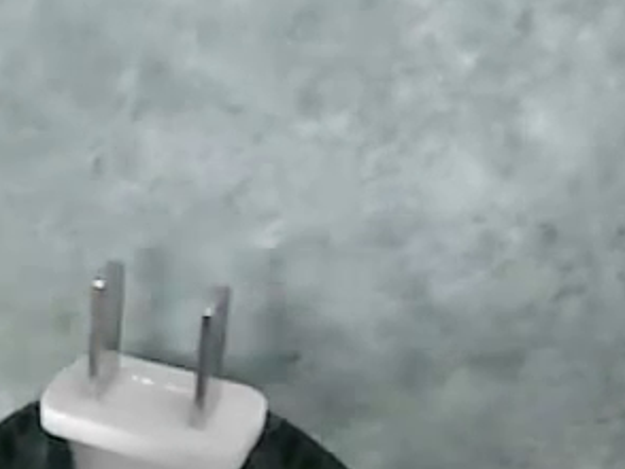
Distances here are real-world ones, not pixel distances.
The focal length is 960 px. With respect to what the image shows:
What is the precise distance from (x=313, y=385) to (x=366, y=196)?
2.7cm

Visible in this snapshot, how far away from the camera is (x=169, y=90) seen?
4.19 inches

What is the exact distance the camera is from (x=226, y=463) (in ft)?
0.358

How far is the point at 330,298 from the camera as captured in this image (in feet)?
0.389

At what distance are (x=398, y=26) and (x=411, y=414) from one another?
0.166 feet

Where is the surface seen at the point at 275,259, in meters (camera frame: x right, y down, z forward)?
(-0.004, 0.003, 0.116)

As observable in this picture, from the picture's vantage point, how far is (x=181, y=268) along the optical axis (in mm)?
116

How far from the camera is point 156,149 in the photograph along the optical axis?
0.109 meters

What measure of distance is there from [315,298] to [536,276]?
0.086 ft

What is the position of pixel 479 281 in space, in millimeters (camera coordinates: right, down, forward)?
(20, 6, 119)

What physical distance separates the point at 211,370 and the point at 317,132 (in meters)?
0.031

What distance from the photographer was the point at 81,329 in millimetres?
118

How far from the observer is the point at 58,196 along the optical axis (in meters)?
0.111

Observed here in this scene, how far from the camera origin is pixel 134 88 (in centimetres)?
10.6

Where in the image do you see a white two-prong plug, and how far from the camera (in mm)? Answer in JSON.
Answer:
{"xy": [147, 429], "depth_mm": 108}
